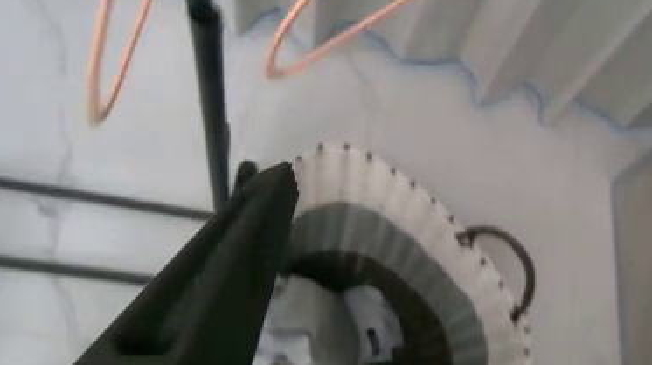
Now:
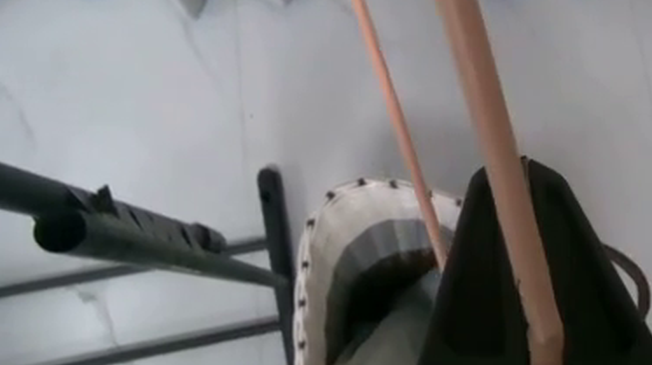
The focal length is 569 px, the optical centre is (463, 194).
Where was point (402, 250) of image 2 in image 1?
[342, 248]
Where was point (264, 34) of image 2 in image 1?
[287, 66]
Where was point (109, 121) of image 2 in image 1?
[134, 83]
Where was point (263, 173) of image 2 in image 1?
[244, 163]
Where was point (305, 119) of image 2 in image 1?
[294, 138]
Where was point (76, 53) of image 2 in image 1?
[131, 26]
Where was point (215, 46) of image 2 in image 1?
[245, 61]
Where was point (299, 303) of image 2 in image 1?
hidden
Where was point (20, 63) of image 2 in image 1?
[82, 17]
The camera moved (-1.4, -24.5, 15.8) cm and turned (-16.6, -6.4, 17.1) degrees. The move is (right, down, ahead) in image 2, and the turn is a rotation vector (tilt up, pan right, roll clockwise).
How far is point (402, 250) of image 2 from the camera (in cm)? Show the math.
Same point in image 1: (342, 248)
Lens distortion: small
Without the rotation = (342, 248) rotated by (16.6, 6.4, -17.1) degrees = (403, 108)
Parallax in y = 108 − 250 = -142 px
Pixels from centre = 108 − 194 = -86 px
Depth = (focal length × move down − pixels from centre × move ahead) / parallax = (569 × (-24.5) − (-86) × 15.8) / (-142) = (-13940.5 − (-1358.8)) / (-142) = -12581.7 / (-142) = 88.6 cm
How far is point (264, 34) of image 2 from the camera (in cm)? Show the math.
Same point in image 1: (287, 66)
Lens distortion: small
Without the rotation = (287, 66) rotated by (16.6, 6.4, -17.1) degrees = (283, -59)
Parallax in y = -59 − 34 = -93 px
Pixels from centre = -59 − 194 = -253 px
Depth = (focal length × move down − pixels from centre × move ahead) / parallax = (569 × (-24.5) − (-253) × 15.8) / (-93) = (-13940.5 − (-3997.4)) / (-93) = -9943.1 / (-93) = 106.9 cm
